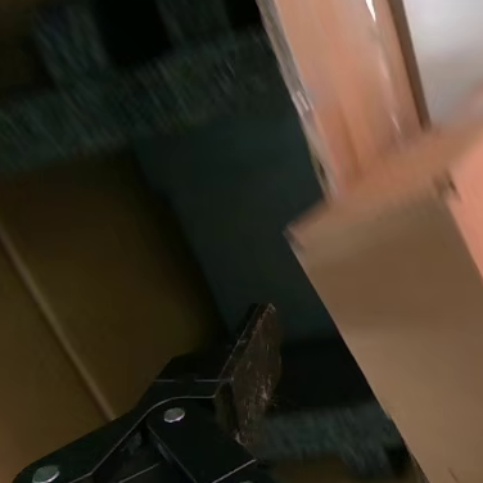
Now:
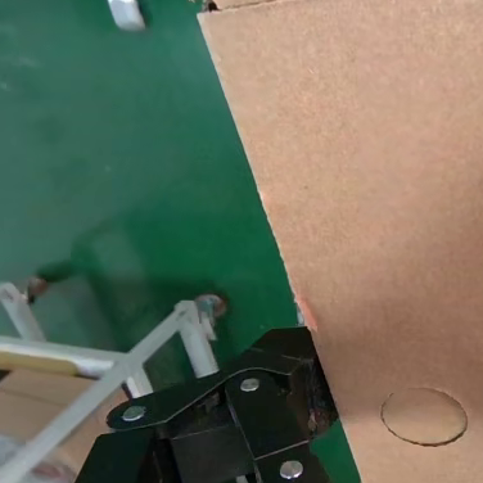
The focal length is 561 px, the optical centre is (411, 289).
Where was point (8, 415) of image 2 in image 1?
out of view
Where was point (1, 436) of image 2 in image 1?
out of view
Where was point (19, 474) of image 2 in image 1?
out of view
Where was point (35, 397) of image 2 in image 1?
out of view
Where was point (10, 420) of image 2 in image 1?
out of view
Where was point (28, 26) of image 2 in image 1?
out of view
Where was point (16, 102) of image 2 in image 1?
out of view
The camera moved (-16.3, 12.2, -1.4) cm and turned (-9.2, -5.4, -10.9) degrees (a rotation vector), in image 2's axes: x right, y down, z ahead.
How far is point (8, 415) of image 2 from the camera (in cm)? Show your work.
In image 1: out of view, so can't triangulate
Depth ~ 115.2 cm
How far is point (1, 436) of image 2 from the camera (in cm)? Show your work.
In image 1: out of view, so can't triangulate
Depth ~ 111.0 cm
